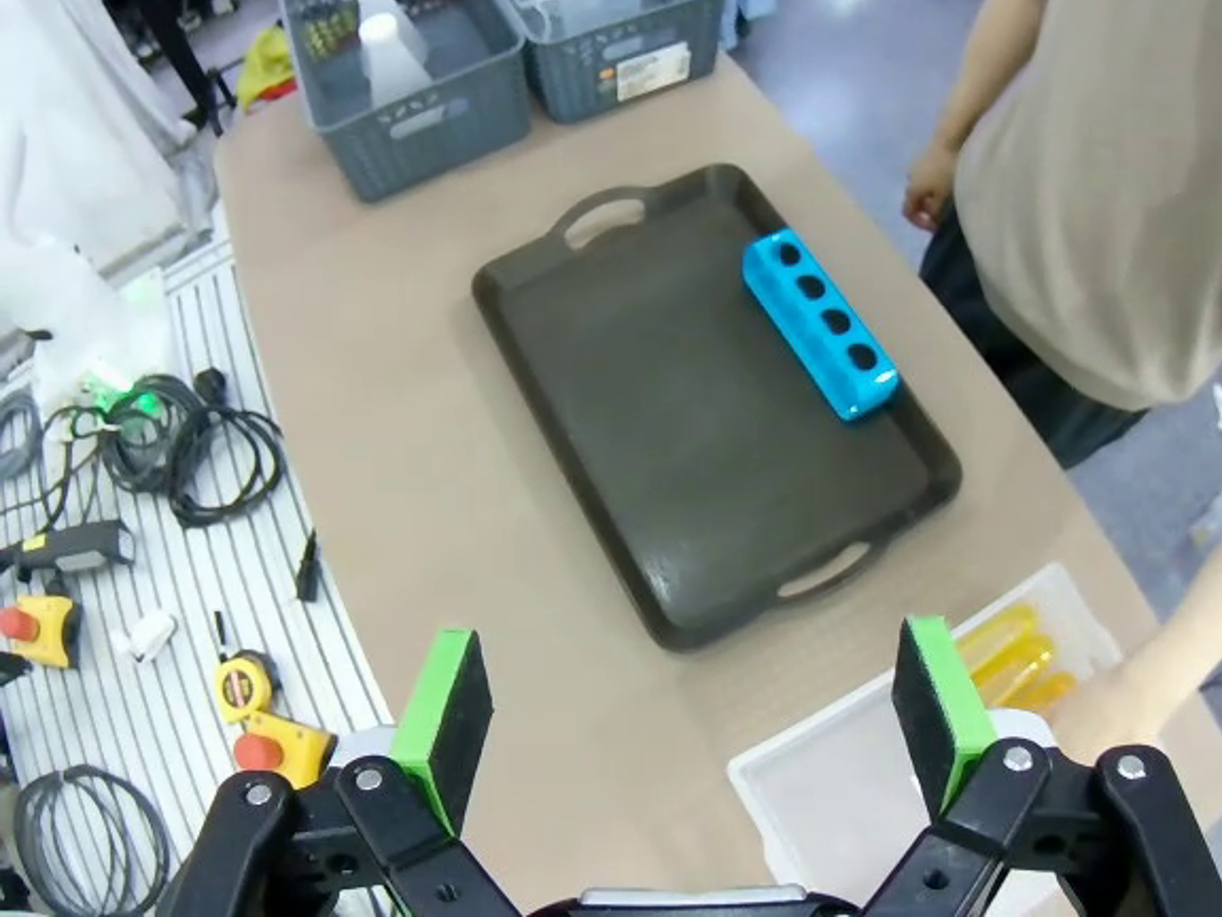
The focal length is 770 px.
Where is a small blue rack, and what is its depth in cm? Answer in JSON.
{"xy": [798, 296], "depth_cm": 62.9}
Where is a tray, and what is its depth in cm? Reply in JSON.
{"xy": [724, 487], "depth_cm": 62.5}
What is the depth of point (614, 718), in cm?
55.6
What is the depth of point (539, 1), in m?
0.744
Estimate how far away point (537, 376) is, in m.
0.664
